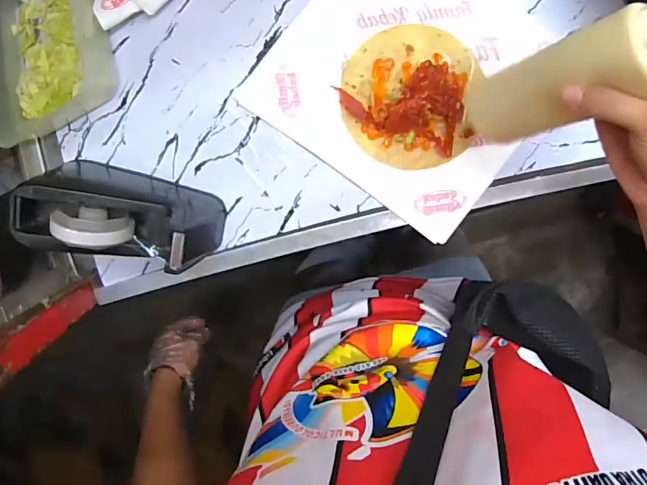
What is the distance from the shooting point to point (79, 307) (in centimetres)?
44.2

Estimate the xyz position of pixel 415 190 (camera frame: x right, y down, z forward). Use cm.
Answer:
(9.0, -5.2, 44.9)

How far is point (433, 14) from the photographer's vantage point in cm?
40.5

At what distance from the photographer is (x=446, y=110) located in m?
0.42

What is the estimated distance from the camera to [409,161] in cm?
43.8

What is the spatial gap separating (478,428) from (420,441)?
3.8 centimetres

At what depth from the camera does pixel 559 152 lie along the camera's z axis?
17.11 inches

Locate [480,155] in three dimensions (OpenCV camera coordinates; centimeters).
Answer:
(15.4, -8.9, 43.6)

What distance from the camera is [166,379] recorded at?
601 mm

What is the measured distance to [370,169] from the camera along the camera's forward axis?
44.4 centimetres

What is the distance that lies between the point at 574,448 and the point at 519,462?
0.04 metres

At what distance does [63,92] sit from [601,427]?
1.897 feet

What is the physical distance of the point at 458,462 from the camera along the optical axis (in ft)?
0.79

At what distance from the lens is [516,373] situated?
310 mm

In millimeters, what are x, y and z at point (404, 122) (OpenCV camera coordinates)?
(75, -115, 424)

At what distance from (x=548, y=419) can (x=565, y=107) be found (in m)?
0.20

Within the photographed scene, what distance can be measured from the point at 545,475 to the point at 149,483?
40.1cm
